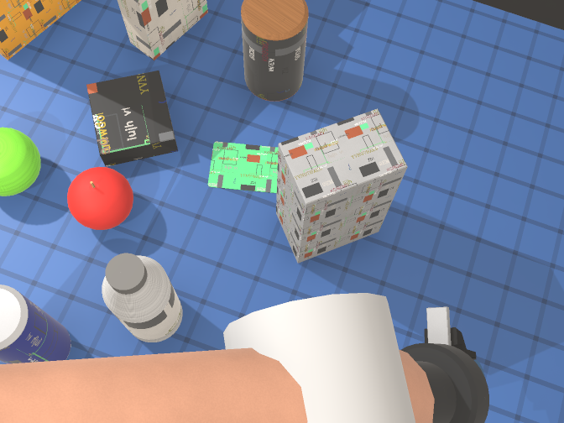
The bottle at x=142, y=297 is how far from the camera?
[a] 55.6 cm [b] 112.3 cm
a

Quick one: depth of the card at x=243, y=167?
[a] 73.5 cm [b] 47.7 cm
a

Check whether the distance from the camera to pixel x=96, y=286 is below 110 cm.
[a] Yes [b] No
a

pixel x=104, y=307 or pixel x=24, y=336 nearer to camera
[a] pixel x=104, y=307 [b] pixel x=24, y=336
b

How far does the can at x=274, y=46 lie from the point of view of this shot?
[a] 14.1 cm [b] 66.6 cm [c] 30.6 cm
b

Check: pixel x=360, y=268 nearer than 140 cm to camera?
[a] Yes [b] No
a

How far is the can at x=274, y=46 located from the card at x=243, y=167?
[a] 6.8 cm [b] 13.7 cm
b

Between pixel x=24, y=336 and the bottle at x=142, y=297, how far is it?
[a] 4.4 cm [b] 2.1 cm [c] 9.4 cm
c

